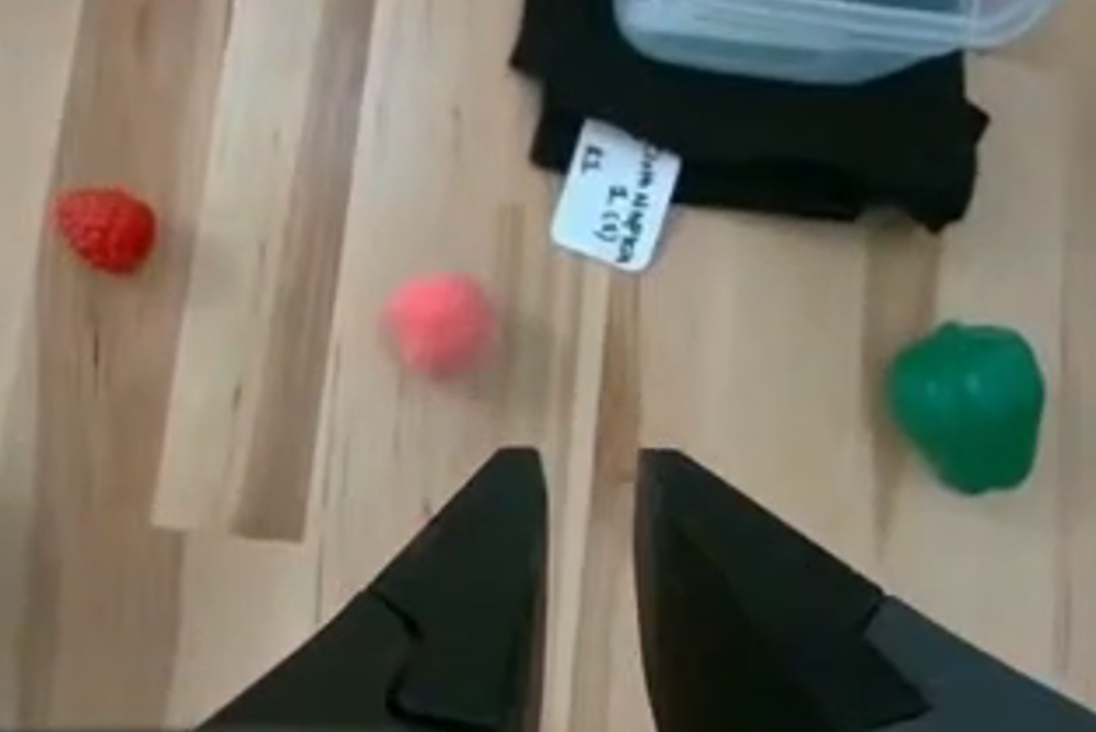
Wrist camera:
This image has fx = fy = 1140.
Working rightmost-first in the camera view, which should be grasped before the other, the pink ball or the red berry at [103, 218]?
Answer:
the pink ball
A person facing toward the camera: which side of the red berry is the green pepper at [968, 394] on for them, right or left?
Answer:
left
Would shifting the green pepper at [968, 394] a little to the right in the picture bring it closer to the pink ball there?
Answer:
no
